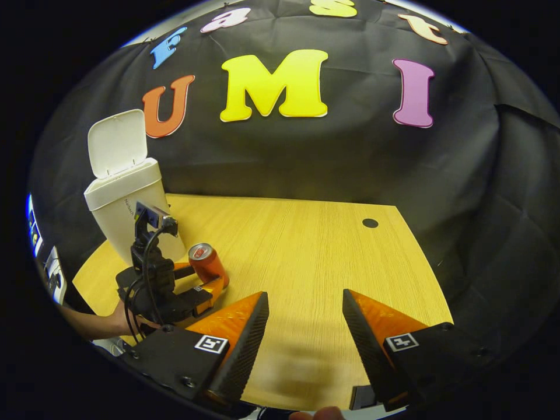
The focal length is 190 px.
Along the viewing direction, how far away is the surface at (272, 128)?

21.1 inches

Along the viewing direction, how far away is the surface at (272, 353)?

8.9 inches

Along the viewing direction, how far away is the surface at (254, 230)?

21.8 inches

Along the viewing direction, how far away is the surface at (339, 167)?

22.7 inches

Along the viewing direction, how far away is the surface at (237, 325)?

3.6 inches

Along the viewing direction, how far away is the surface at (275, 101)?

19.1 inches

